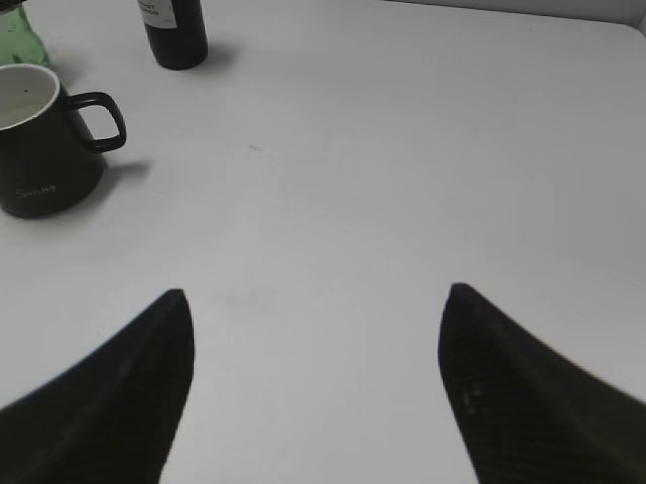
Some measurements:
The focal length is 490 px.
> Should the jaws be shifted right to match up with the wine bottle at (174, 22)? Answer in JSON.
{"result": false}
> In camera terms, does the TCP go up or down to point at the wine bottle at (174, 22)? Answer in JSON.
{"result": "up"}
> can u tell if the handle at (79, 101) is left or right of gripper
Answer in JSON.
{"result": "left"}
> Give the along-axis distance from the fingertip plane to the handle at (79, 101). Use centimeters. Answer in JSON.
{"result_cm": 28.5}
